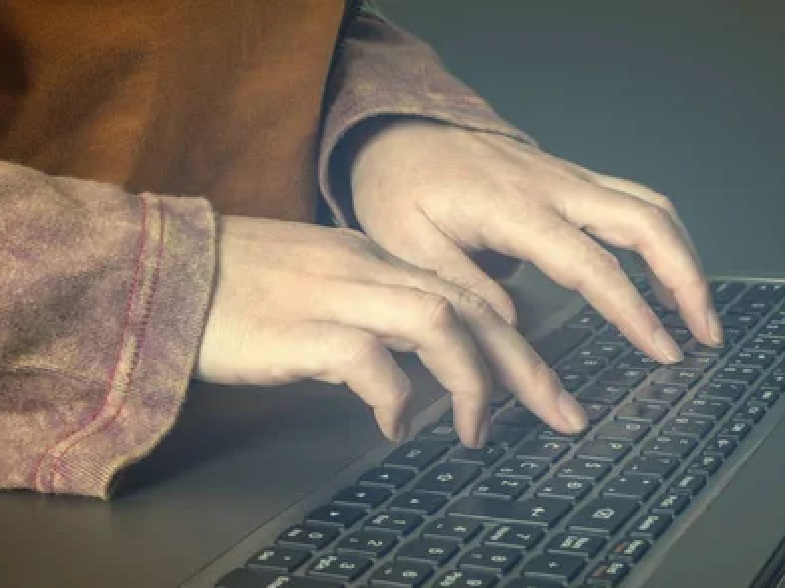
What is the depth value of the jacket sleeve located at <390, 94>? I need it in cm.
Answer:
103.2 centimetres
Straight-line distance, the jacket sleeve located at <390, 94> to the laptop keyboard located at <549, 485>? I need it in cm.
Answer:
31.5 centimetres
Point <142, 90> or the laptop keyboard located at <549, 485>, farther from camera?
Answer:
Point <142, 90>
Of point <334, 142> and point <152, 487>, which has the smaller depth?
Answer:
Point <152, 487>
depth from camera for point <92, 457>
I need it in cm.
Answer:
79.7 centimetres
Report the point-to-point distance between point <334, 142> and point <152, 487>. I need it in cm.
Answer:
28.1 centimetres
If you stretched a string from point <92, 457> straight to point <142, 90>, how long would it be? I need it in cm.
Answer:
24.1 centimetres
